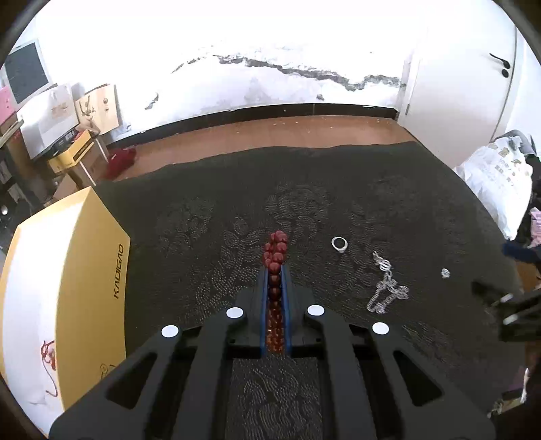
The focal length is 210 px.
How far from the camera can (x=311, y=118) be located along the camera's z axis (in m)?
1.41

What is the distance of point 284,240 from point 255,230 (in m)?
0.12

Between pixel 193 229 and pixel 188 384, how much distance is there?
237 millimetres

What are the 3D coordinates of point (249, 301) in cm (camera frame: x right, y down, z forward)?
(-1.0, 3.8, 9.0)

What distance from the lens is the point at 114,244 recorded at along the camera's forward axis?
0.668ft

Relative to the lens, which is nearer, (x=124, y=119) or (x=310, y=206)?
(x=310, y=206)

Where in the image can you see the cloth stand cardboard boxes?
[98,108]

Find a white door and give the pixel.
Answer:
(473, 68)

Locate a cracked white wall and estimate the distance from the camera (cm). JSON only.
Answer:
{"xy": [271, 71], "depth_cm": 114.3}

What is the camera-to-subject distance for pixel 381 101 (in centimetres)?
136.5

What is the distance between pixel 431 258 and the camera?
0.22 metres

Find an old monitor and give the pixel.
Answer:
(25, 73)

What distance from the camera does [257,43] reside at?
96.9cm

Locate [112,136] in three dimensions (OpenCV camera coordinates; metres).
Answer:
(-1.261, -0.654, 1.192)

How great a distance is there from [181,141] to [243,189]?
48.66 inches

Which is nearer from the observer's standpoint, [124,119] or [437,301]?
[437,301]

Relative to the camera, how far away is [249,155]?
363mm

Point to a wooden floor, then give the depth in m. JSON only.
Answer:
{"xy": [271, 132], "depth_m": 1.278}

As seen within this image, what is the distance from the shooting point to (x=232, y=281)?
219mm

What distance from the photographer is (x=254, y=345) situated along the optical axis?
2.61 inches

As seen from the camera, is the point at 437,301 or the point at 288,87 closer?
the point at 437,301

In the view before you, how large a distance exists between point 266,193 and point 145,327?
0.792 feet
